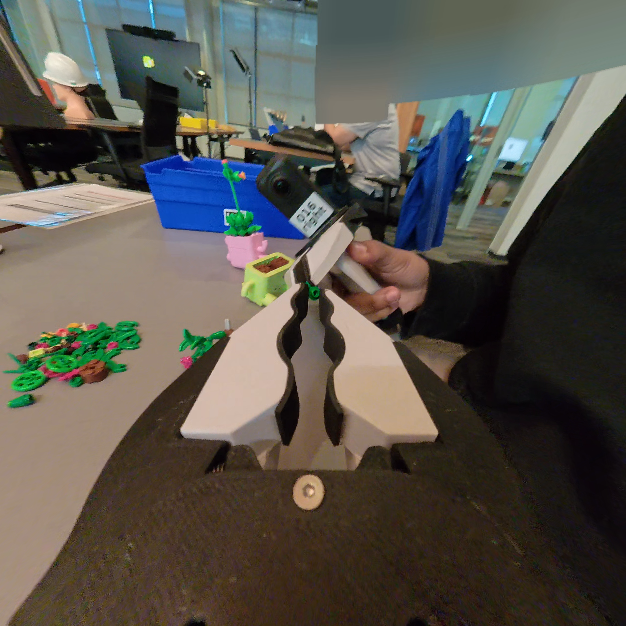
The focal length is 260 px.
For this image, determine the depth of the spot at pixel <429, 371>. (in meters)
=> 0.082 meters, roughly.
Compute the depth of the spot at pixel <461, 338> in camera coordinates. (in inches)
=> The spot at pixel <461, 338> sits about 12.8 inches away.
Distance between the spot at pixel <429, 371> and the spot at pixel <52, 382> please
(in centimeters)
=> roughly 26.5 centimeters
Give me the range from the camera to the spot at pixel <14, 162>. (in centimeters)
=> I'd say 175.1 centimeters.
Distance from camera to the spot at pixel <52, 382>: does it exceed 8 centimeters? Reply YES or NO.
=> YES.
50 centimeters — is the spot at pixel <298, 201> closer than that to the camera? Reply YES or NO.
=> YES.
